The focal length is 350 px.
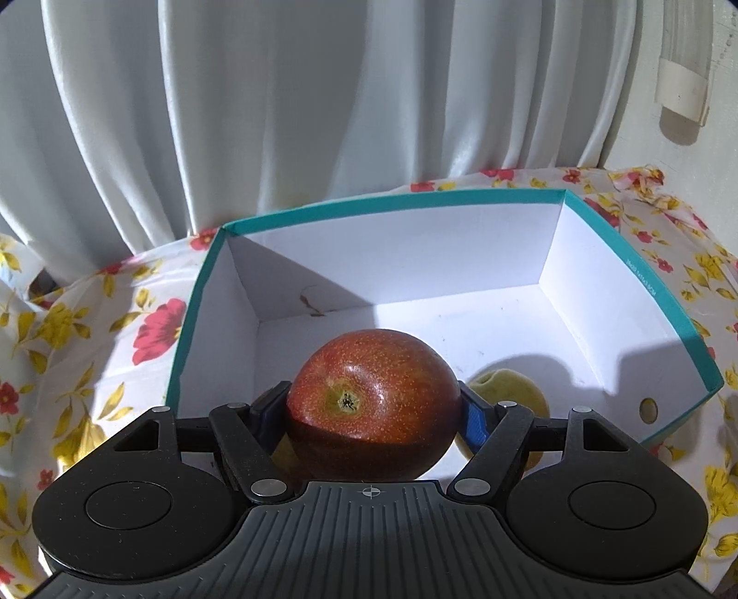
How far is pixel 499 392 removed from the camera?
0.589 feet

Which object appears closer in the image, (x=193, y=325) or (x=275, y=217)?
(x=193, y=325)

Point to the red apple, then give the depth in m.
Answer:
[371,401], 0.103 m

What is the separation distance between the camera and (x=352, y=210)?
0.799 ft

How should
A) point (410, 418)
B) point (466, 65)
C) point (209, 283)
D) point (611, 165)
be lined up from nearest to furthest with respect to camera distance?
1. point (410, 418)
2. point (209, 283)
3. point (466, 65)
4. point (611, 165)

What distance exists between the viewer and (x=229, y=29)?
0.241 metres

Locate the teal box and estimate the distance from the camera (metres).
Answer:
(637, 286), 0.184 metres

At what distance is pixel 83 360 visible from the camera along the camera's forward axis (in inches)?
11.17

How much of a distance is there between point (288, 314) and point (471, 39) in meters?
0.395

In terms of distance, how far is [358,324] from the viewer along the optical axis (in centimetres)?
29.8

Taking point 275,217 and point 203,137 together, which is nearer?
point 275,217

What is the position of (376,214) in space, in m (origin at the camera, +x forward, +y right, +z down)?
(0.248, 0.006, -0.065)

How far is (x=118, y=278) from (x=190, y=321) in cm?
30.6

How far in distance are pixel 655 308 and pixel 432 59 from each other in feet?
1.223

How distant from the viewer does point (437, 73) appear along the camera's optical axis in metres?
0.362

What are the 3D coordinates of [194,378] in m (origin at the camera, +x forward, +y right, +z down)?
(0.164, -0.093, 0.039)

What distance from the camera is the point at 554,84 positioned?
38.8 centimetres

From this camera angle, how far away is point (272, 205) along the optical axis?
1.377 ft

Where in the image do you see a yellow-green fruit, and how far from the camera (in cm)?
[508, 392], 17.9 cm

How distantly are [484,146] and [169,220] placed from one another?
448mm
